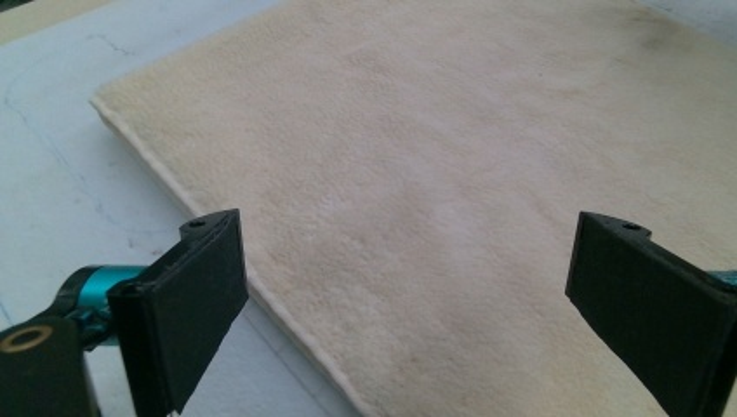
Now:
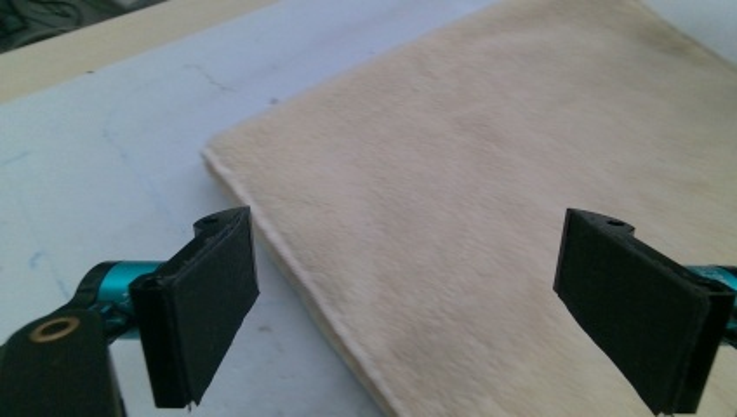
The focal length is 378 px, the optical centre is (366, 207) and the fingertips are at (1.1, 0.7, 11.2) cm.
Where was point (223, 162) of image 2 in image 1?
[109, 106]
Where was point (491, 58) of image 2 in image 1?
[383, 1]
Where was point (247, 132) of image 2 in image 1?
[134, 79]
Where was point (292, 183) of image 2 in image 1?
[177, 119]
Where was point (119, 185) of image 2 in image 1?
[19, 144]
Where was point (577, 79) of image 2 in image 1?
[467, 12]
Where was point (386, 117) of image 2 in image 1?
[277, 59]
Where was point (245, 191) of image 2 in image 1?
[129, 129]
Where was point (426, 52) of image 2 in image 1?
[319, 1]
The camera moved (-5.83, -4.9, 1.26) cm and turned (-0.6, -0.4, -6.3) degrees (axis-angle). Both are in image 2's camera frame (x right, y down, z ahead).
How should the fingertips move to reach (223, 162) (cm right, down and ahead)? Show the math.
Same point in image 1: (109, 106)
Lens distortion: small
Without the rotation = (109, 106) rotated by (0.6, 0.4, 6.3) degrees = (125, 75)
Disparity in x = 125 − 223 = -98 px
Pixels from centre = 125 − 366 = -241 px
Depth = (focal length × move right − pixels from centre × move ahead) / disparity = (378 × (-5.83) − (-241) × 1.26) / (-98) = (-2203.74 − (-303.66)) / (-98) = -1900.08 / (-98) = 19.4 cm
Right of the camera = (x − centre x) × depth / focal length = (223 − 366) × 19.4 / 378 = -7.3 cm
Down from the camera = (y − centre y) × depth / focal length = (162 − 207) × 19.4 / 378 = -2.3 cm
From the fingertips = (right, down, depth) − fingertips = (-7.3, -2.3, 19.4) − (1.1, 0.7, 11.2) = (-8.4, -3.0, 8.2) cm
Is that point where the fingertips would close? no
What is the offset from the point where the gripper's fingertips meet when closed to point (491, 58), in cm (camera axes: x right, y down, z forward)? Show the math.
Same point in image 1: (383, 1)
Lens distortion: small
Without the rotation = (383, 1) rotated by (0.6, 0.4, 6.3) degrees = (409, -1)
Disparity in x = 409 − 491 = -82 px
Pixels from centre = 409 − 366 = 43 px
Depth = (focal length × move right − pixels from centre × move ahead) / disparity = (378 × (-5.83) − 43 × 1.26) / (-82) = (-2203.74 − 54.18) / (-82) = -2257.92 / (-82) = 27.5 cm
Right of the camera = (x − centre x) × depth / focal length = (491 − 366) × 27.5 / 378 = 9.1 cm
Down from the camera = (y − centre y) × depth / focal length = (58 − 207) × 27.5 / 378 = -10.8 cm
From the fingertips = (right, down, depth) − fingertips = (9.1, -10.8, 27.5) − (1.1, 0.7, 11.2) = (8.0, -11.5, 16.3) cm
Is that point where the fingertips would close? no
